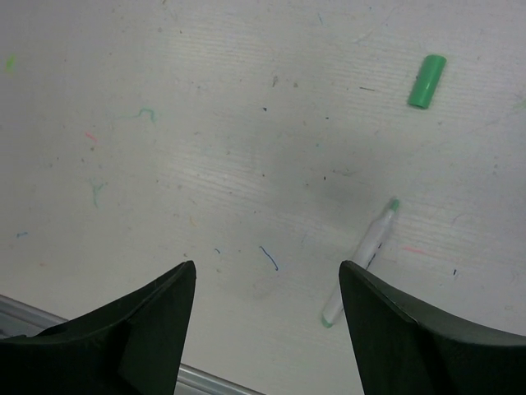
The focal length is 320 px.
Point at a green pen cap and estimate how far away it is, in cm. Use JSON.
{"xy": [427, 81], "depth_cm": 19.7}
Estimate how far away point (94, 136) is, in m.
0.275
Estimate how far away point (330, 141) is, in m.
0.227
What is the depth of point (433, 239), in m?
0.226
